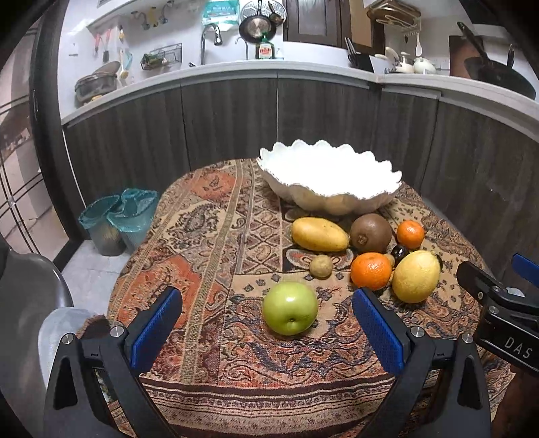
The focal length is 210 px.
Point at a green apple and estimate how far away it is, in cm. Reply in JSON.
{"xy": [290, 312], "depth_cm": 15.3}
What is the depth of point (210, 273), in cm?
23.1
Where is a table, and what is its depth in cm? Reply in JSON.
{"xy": [209, 249], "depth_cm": 26.1}
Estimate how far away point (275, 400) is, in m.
0.120
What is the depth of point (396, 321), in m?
0.069
